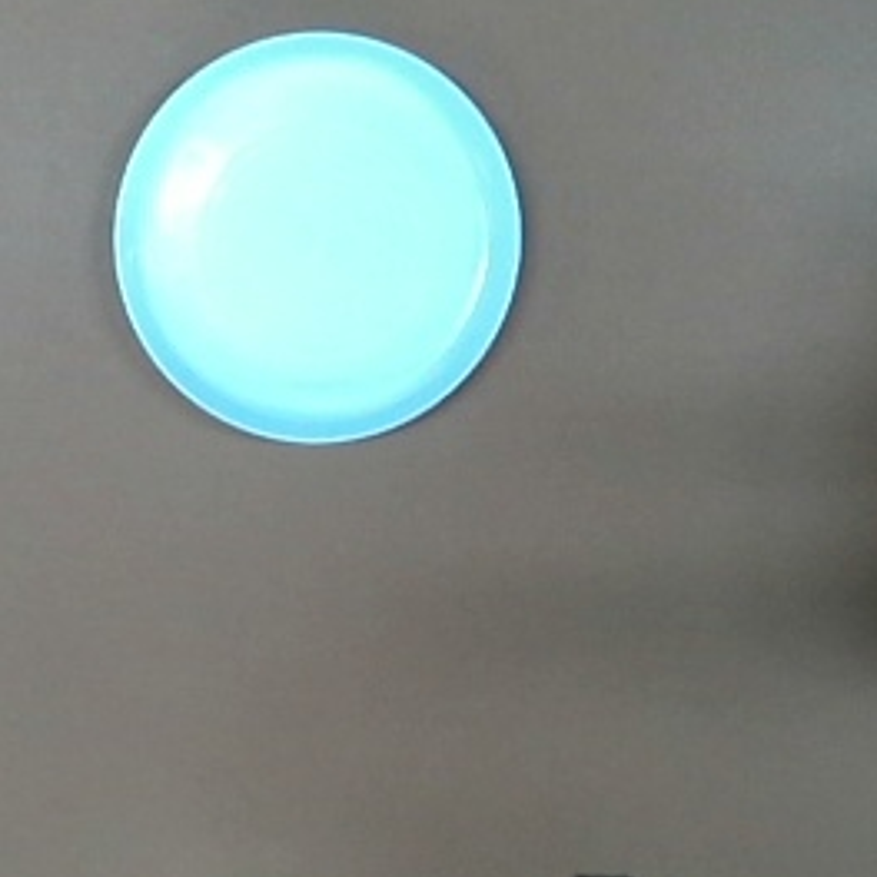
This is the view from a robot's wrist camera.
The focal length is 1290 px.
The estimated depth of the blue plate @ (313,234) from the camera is 60 cm.
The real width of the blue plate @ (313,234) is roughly 19 cm.
